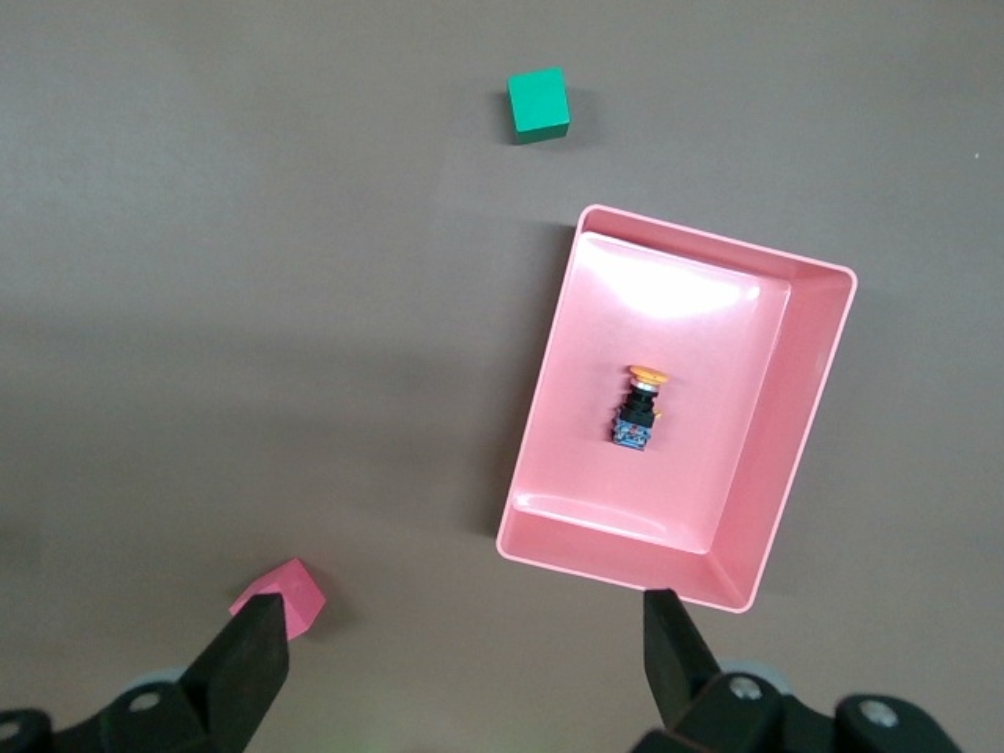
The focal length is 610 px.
If a curtain were drawn across the photo starting from the right edge, would the pink plastic bin at [741, 320] be hidden before the centre is? Answer: yes
In the sentence 'the green cube at [538, 98] is ___ than the pink plastic bin at [741, 320]', which word makes the sentence true, smaller or bigger? Answer: smaller
From which side should air be blown at the pink plastic bin at [741, 320] to move it toward the photo's middle, left or right? Answer: right
